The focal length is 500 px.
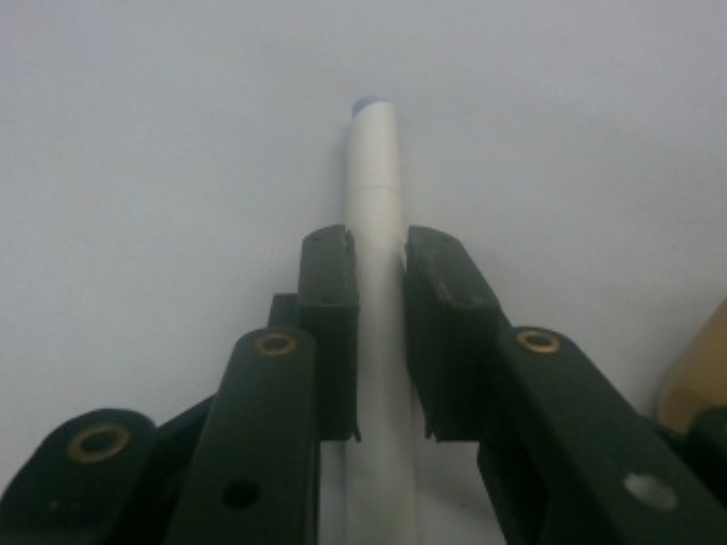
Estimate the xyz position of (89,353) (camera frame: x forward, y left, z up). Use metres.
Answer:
(0.102, 0.058, -0.017)

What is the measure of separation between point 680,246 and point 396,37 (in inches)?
3.76

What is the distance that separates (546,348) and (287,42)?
0.385ft

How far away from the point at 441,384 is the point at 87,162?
10.4 centimetres

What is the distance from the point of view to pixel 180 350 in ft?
0.340

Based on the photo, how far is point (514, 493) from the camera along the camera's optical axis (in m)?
0.066

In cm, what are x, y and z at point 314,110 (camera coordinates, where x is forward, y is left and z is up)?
(13.3, 1.3, 4.4)

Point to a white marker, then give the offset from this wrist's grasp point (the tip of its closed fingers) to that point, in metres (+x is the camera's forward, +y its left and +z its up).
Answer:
[375,171], offset (-0.006, 0.001, 0.028)

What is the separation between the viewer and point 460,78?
141 mm

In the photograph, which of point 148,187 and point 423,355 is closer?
point 423,355

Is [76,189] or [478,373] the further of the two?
[76,189]

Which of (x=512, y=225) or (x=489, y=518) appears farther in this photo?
(x=512, y=225)

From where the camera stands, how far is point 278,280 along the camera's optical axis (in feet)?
0.368

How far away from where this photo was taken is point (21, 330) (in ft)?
0.338

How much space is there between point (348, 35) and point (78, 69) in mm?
78

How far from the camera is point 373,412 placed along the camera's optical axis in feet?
0.272

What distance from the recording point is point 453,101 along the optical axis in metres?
0.138

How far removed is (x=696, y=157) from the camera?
5.29 inches
